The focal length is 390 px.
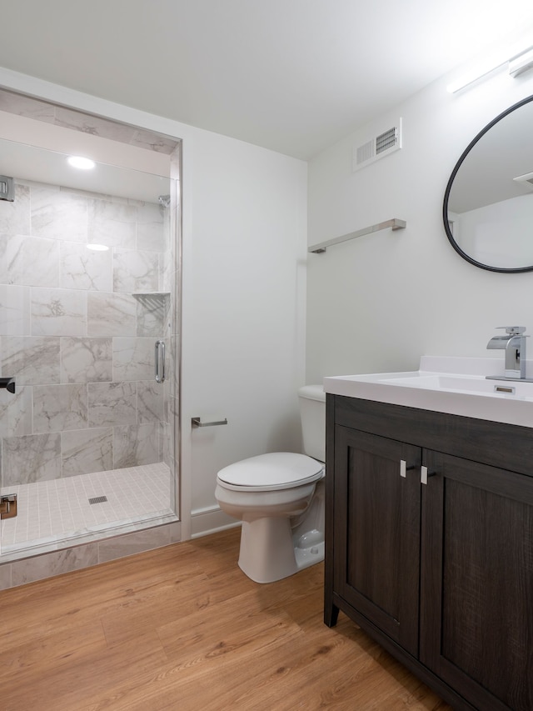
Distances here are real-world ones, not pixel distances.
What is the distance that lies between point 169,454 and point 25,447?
845 mm

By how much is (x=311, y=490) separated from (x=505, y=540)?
3.08 ft

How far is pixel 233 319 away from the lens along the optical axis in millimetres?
2254

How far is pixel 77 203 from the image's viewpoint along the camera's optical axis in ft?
7.71

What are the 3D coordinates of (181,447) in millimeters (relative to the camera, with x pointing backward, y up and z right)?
(-2119, -494, -456)

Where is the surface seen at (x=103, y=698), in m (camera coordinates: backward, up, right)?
(-1.18, -1.03, -0.49)

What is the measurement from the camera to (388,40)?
4.90 feet

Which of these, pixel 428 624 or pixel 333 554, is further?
pixel 333 554

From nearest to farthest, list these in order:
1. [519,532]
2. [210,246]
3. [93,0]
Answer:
[519,532]
[93,0]
[210,246]

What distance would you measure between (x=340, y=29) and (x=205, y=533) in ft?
7.83

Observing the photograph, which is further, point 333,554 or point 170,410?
point 170,410

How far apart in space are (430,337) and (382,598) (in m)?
1.04

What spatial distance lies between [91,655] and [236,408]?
125cm

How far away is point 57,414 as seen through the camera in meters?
2.40

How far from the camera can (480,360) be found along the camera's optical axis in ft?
5.02

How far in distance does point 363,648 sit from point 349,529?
411 mm

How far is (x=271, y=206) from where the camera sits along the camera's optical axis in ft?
7.80

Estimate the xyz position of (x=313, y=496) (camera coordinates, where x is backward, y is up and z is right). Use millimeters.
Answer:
(-1987, -712, 238)

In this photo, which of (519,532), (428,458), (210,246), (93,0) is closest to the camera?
(519,532)

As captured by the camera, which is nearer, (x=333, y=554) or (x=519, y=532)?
(x=519, y=532)

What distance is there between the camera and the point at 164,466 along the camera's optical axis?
2406mm

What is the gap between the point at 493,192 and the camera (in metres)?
1.50

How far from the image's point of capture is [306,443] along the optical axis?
6.94 ft
